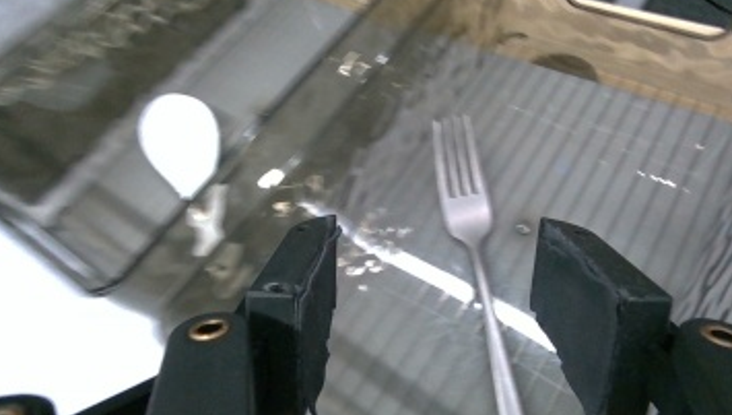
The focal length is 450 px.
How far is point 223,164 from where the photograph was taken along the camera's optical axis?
0.179m

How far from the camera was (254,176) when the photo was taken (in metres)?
0.186

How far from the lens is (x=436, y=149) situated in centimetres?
24.9

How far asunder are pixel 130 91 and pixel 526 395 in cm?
30.9

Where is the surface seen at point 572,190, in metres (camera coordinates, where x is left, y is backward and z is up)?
(-0.105, -0.223, 0.008)

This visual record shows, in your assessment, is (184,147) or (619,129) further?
(184,147)

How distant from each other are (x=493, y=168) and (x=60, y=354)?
247mm

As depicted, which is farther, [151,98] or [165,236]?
[151,98]

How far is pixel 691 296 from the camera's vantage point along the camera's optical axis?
17.8cm

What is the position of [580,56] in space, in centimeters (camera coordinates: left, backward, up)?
(-12.7, -25.8, 8.9)

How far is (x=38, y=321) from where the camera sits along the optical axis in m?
0.253

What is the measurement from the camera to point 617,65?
247 mm

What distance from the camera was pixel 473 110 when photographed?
260mm

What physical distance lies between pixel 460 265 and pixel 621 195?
0.088 metres

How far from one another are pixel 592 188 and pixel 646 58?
83 millimetres

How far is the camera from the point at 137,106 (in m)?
0.321

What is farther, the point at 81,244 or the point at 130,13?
the point at 130,13

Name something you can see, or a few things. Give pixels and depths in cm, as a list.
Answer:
- metal fork (471, 240): 21.8 cm
